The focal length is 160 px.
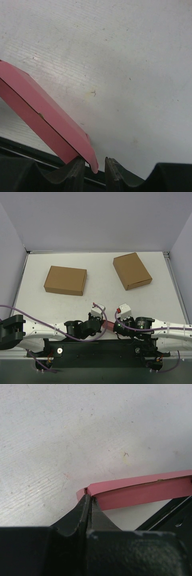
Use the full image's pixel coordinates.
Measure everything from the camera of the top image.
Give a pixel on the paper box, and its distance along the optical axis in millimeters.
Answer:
(35,104), 136 millimeters

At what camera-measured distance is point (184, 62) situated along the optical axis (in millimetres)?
248

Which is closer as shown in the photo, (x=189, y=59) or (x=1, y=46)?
(x=1, y=46)

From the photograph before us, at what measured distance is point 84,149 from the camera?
0.137 meters

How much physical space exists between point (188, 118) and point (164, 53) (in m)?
0.108

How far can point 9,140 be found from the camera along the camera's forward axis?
0.215m

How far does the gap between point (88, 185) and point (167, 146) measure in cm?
13.0

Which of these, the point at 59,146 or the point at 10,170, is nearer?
the point at 10,170

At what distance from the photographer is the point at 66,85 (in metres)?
0.227

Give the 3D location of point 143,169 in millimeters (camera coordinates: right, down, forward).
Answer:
(70, 108, 231)

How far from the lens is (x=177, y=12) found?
0.252 metres

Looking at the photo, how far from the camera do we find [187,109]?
0.244 metres

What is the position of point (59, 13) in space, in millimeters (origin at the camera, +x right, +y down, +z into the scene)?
(-55, -123, 232)

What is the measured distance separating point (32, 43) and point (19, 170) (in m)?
0.224

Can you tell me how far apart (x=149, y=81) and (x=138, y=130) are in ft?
0.251

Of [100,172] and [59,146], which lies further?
[100,172]

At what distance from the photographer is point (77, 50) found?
0.760 ft

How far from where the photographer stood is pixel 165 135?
0.238 metres
